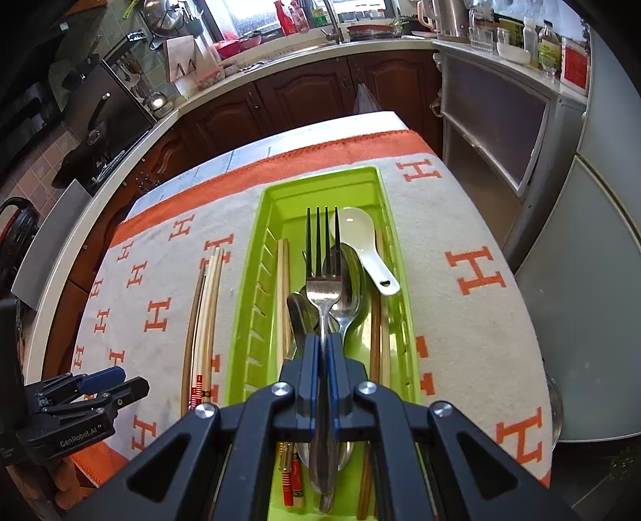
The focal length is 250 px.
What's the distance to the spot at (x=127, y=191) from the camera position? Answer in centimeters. Around 53.0cm.
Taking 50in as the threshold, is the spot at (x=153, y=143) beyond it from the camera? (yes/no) No.
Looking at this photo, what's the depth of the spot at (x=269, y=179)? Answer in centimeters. Around 33.1cm.
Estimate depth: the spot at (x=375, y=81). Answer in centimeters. Around 72.1cm.
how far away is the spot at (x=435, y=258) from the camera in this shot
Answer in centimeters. Around 20.1cm.
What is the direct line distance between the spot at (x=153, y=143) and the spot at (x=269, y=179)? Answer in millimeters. Around 664mm.
